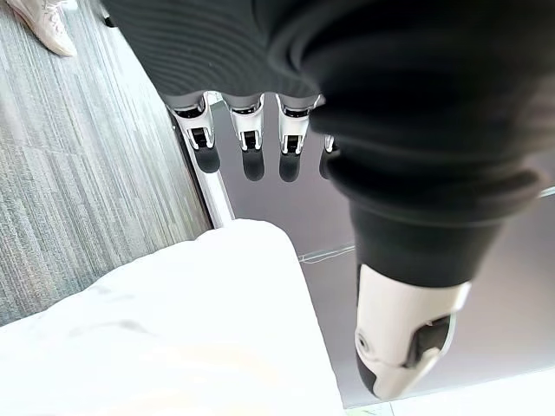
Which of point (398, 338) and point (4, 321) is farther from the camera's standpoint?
point (4, 321)

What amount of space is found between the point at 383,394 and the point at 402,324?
0.034m

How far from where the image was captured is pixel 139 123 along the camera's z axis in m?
1.091

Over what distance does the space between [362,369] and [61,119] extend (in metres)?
0.943

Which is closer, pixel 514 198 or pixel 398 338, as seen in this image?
pixel 514 198

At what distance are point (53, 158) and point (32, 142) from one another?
0.185 ft

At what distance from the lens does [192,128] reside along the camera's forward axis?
14.7 cm

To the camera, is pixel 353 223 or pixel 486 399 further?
pixel 486 399

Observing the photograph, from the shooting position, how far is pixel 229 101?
0.425ft

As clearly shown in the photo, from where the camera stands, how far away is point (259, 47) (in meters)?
0.062

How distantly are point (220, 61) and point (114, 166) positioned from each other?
99.9 cm

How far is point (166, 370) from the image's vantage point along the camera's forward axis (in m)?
0.194

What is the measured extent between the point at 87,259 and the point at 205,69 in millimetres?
806

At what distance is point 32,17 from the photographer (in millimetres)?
661

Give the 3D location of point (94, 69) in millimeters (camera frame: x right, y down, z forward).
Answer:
(-624, -510, 900)

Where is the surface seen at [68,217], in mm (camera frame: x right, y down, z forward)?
(-537, -14, 680)

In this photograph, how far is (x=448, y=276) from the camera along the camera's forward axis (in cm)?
6.2

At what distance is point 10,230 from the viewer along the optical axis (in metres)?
0.537

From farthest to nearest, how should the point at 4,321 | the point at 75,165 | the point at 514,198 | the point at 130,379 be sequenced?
the point at 75,165 > the point at 4,321 > the point at 130,379 > the point at 514,198

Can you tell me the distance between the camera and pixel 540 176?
0.178ft

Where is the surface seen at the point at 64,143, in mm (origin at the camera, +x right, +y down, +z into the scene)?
(-579, -212, 719)

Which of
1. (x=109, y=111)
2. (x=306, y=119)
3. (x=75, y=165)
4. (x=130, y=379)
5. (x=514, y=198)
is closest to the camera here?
(x=514, y=198)

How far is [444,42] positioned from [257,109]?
0.386 feet
